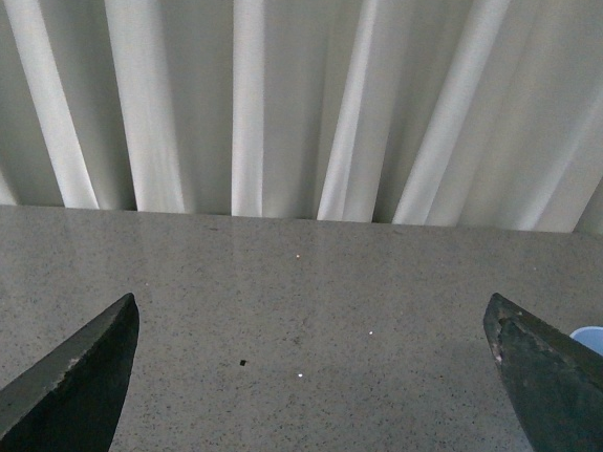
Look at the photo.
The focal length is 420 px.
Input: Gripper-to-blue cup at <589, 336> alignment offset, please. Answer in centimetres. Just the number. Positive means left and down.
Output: [-25, +18]
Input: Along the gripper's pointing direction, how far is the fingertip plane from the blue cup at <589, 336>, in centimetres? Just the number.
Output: 16
